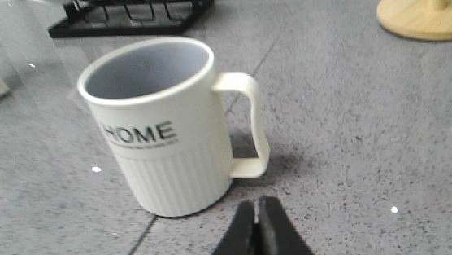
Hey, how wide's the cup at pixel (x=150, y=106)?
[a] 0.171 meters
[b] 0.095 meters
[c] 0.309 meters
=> [b] 0.095 meters
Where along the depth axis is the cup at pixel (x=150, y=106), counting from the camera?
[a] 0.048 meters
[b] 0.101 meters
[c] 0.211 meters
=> [c] 0.211 meters
